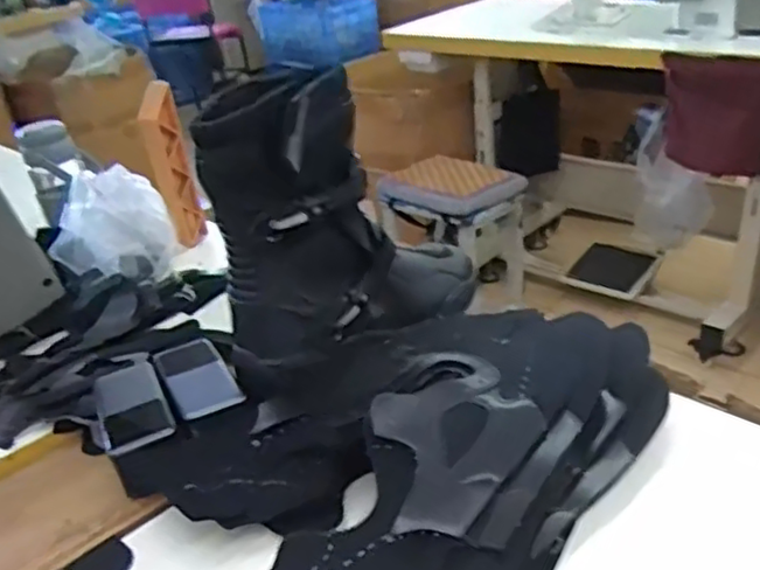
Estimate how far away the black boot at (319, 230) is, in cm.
69.5
